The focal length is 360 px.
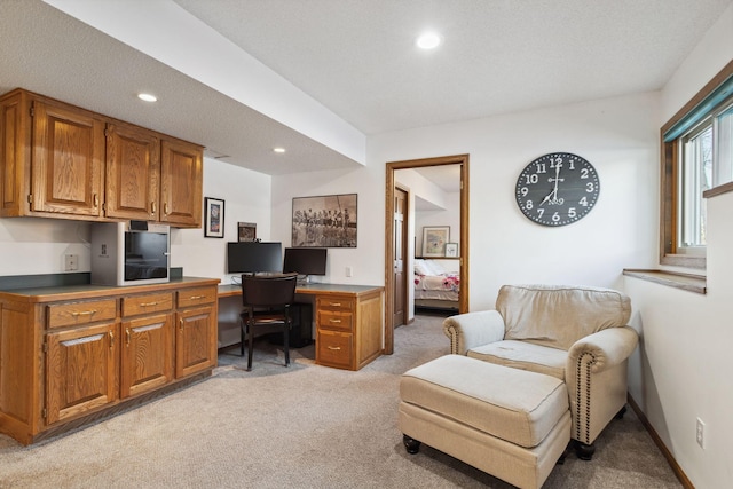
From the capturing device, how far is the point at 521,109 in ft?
10.9

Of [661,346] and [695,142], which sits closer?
[661,346]

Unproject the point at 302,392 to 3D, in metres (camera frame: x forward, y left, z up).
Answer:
(2.90, 0.52, -1.20)

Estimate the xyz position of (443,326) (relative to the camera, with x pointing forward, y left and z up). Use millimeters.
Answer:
(2619, -568, -606)

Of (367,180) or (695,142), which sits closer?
(695,142)

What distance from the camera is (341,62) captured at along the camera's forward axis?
2.50 metres

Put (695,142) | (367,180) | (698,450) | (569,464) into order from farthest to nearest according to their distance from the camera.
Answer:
(367,180) > (695,142) > (569,464) > (698,450)

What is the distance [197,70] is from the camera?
2.08 m

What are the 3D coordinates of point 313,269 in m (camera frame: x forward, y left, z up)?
(4.28, 0.64, -0.30)

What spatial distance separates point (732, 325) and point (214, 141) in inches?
141

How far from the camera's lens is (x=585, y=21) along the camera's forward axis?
2.03 meters

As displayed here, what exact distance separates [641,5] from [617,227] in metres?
1.72

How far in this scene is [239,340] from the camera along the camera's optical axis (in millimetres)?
4281

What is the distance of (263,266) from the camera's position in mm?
4141

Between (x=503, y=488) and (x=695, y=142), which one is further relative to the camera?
(x=695, y=142)

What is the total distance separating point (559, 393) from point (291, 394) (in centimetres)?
193

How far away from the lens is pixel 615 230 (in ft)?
9.89

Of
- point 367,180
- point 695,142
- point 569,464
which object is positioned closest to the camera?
point 569,464

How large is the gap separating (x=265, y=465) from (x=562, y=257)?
2842mm

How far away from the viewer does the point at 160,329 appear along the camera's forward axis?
275 centimetres

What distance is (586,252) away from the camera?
3102mm

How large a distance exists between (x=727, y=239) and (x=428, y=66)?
77.6 inches

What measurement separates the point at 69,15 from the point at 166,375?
7.80ft
